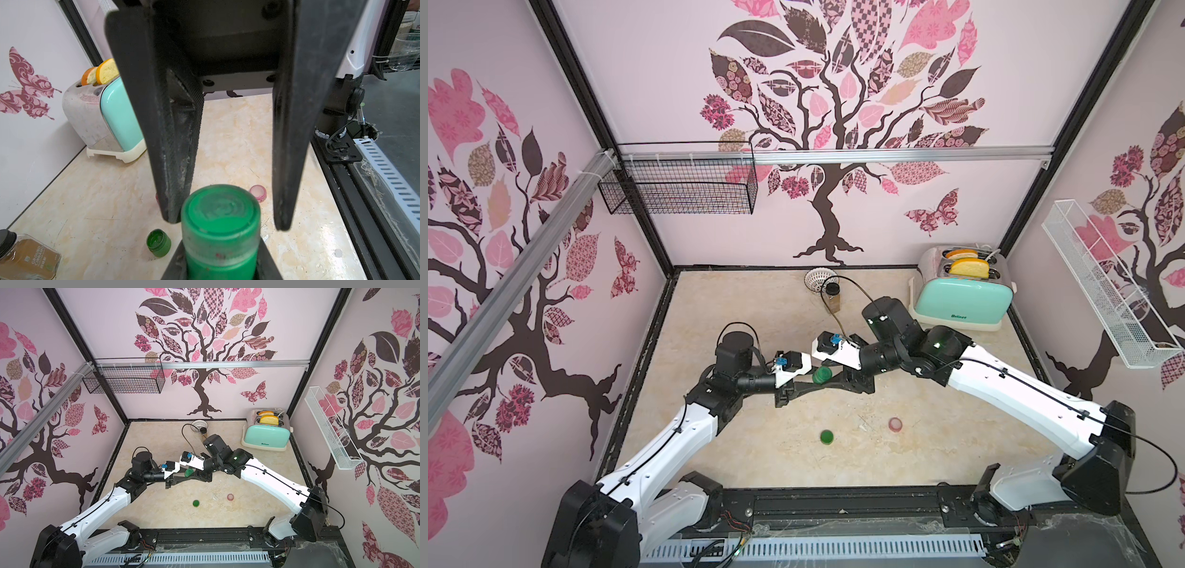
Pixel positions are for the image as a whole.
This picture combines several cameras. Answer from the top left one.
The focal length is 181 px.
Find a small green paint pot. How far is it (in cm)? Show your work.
Location: (158, 242)
Edge pixels: (149, 233), (168, 252)
Size in the image = √((168 − 149)² + (252 − 233)²) = 27 px
Physical size ≈ 4.4 cm
Depth = focal length × physical size / size in the image = 181 × 4.4 / 27 = 29.5 cm
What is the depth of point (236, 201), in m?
0.07
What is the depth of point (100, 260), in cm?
32.5
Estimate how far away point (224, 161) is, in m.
0.46
